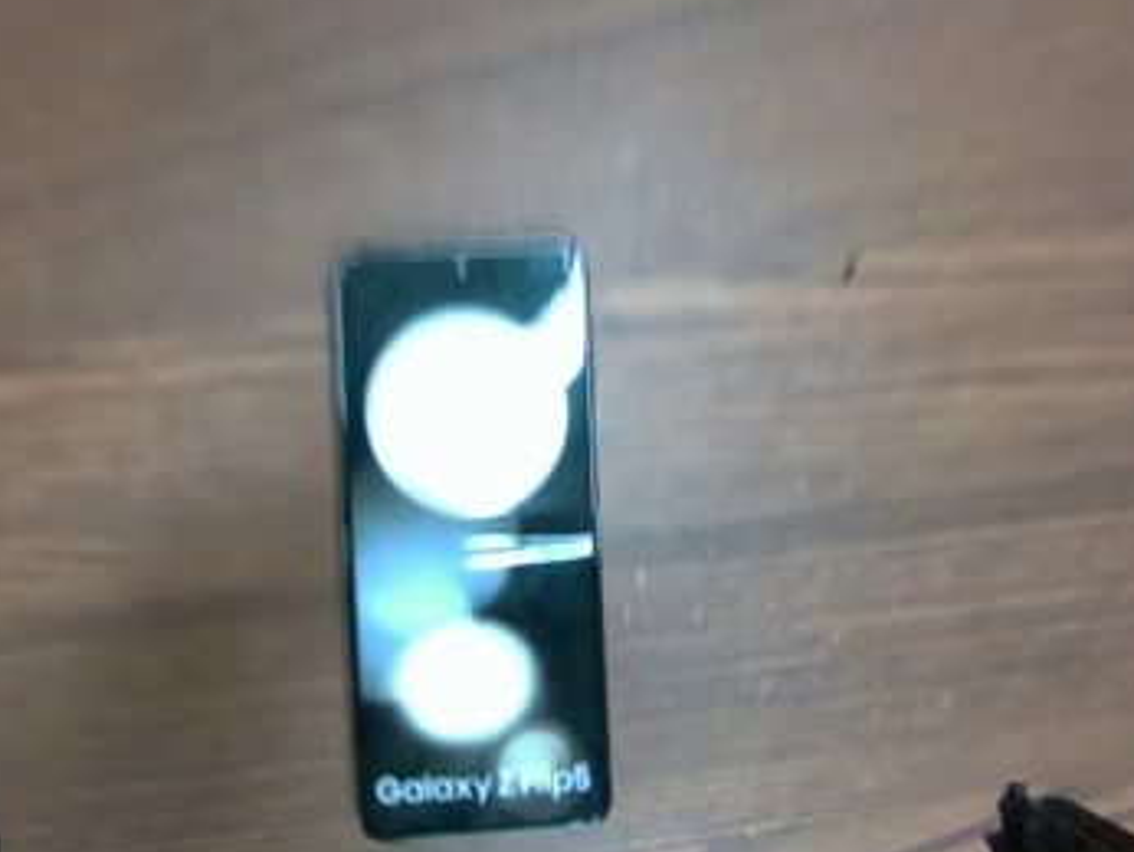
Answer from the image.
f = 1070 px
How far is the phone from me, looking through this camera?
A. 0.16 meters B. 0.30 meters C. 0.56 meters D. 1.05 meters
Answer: B
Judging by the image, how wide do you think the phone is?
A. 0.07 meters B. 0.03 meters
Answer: A
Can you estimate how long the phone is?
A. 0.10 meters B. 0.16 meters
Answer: B
